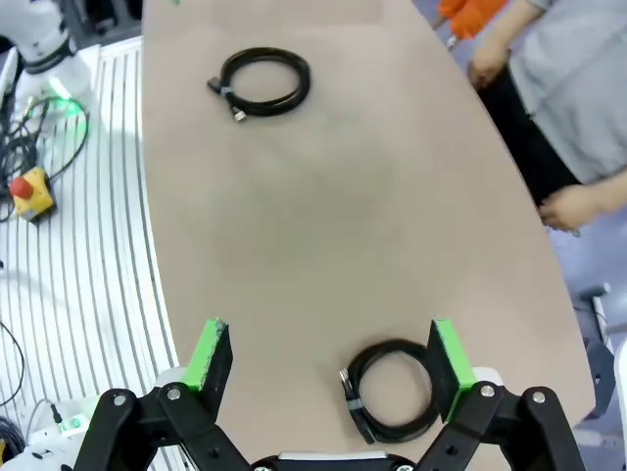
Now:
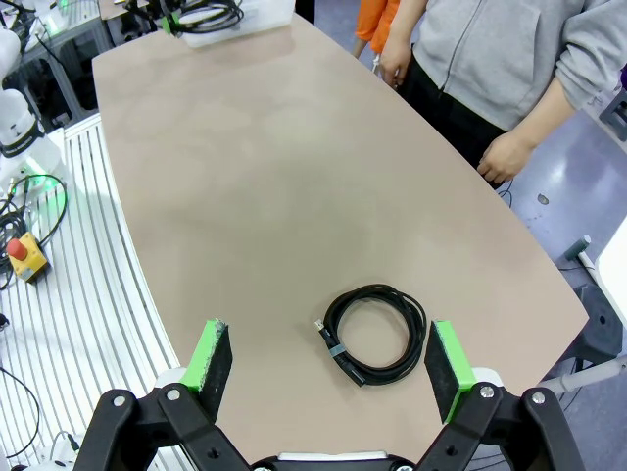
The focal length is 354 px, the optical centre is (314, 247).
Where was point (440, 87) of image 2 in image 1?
[528, 113]
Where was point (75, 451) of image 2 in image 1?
[57, 424]
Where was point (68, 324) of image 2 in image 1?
[66, 278]
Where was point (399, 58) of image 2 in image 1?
[493, 61]
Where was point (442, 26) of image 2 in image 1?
[553, 50]
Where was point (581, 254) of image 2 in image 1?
[595, 298]
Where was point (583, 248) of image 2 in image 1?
[599, 294]
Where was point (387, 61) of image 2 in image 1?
[479, 60]
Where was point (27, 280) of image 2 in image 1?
[29, 219]
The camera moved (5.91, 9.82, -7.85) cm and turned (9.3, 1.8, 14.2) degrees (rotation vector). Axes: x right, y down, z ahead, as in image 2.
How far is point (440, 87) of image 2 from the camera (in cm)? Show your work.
Match in image 1: (528, 113)
Lens distortion: too large to triangulate
Depth by eye ≈ 73.5 cm
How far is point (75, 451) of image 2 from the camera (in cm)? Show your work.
Match in image 1: (57, 424)
Lens distortion: too large to triangulate
Depth by eye ≈ 41.5 cm
